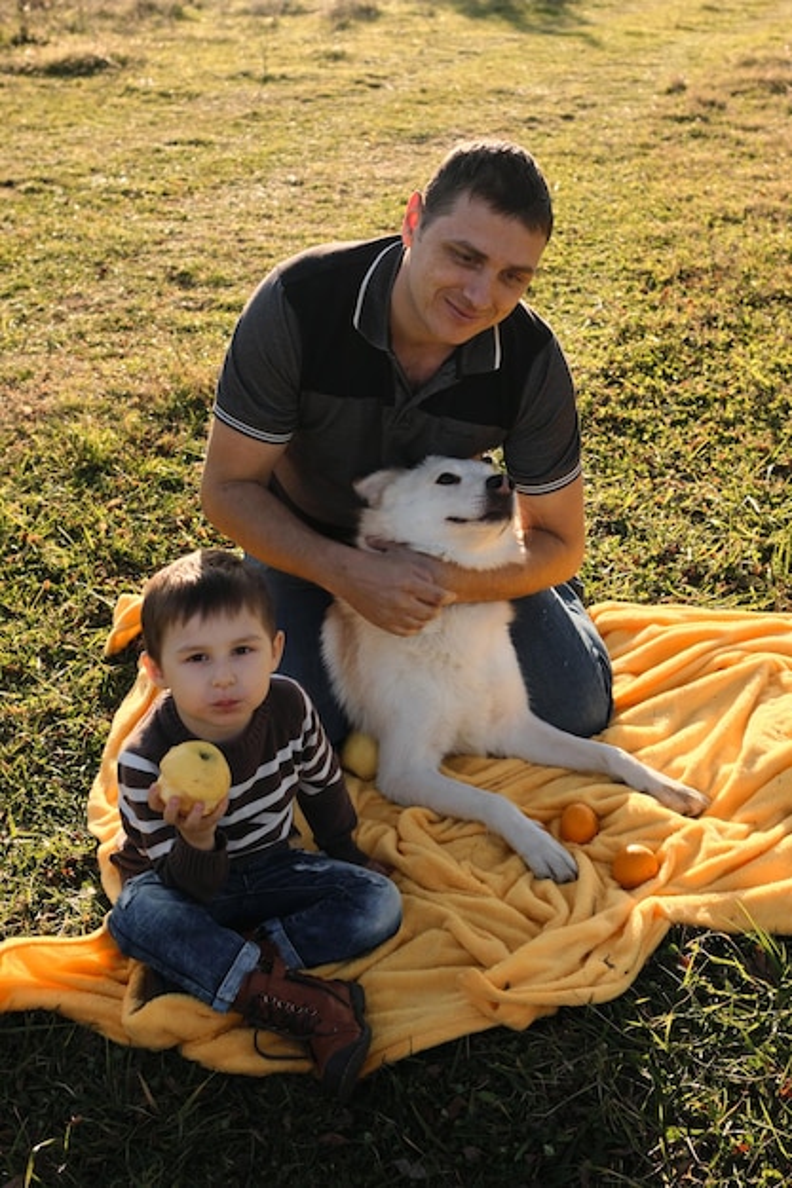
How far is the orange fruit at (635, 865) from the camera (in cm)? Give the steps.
Edges: (610, 867), (659, 867)
Physical span ≈ 13.0 cm
Apparent span = 659 - 610 = 49 px
Focal length ≈ 1090 px
Distance = focal length × physical span / apparent span = 1090 × 13.0 / 49 = 289.2 cm
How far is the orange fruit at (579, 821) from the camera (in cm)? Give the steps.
Edges: (578, 802), (578, 845)
Physical span ≈ 12.3 cm
Apparent span = 845 - 802 = 43 px
Distance = focal length × physical span / apparent span = 1090 × 12.3 / 43 = 311.8 cm
